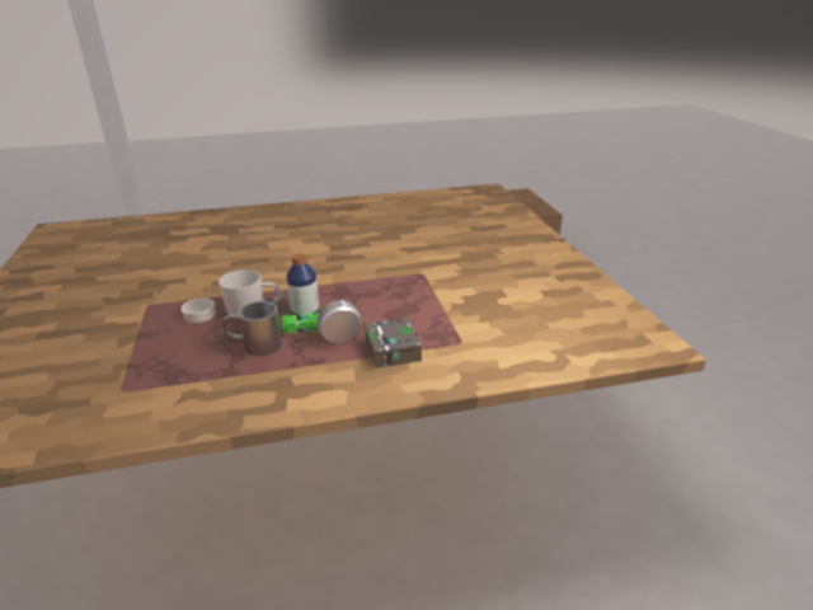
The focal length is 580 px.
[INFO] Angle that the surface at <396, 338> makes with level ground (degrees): 0°
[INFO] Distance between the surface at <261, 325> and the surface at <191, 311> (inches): 10.3 inches
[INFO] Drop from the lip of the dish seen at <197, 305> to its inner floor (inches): 0.6 inches
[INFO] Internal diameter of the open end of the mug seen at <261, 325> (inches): 2.6 inches
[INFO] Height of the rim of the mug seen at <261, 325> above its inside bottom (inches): 3.0 inches
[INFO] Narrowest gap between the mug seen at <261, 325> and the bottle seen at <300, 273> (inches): 2.9 inches
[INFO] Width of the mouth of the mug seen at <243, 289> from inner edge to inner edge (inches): 3.3 inches
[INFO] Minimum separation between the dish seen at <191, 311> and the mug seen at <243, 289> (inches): 0.9 inches
